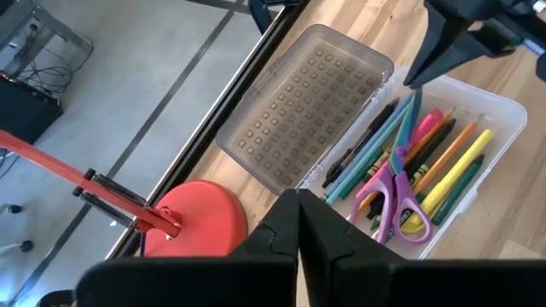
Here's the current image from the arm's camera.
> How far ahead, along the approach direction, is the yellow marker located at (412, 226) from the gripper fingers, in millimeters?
144mm.
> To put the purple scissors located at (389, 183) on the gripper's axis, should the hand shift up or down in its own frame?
Down.
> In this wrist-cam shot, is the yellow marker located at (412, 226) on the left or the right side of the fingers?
Right.
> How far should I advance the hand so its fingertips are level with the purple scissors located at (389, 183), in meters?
0.164m.
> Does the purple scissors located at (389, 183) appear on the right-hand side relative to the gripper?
Yes.
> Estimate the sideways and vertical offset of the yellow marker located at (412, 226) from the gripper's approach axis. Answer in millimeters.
Right: 130mm; down: 108mm.
